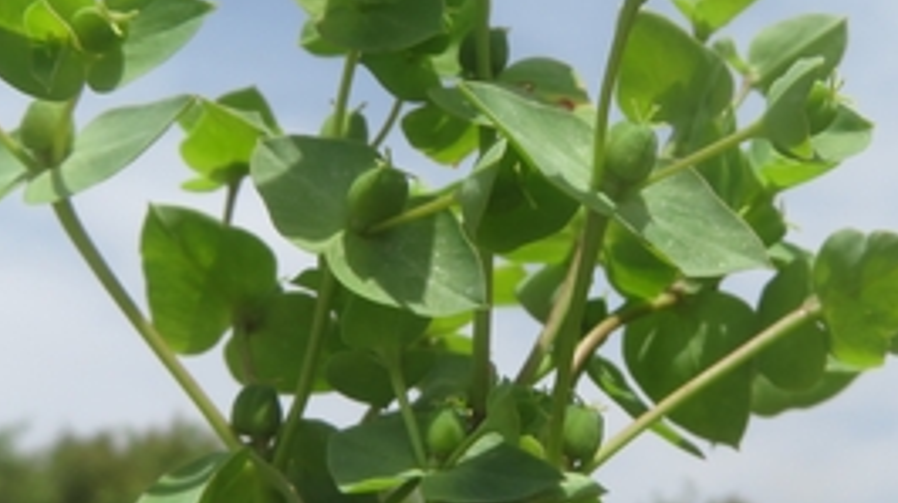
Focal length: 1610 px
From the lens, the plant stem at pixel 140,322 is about 3.8in away.
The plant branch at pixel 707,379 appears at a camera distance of 3.9in.
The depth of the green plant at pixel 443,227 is 3.6in.
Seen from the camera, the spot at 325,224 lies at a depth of 3.6in.
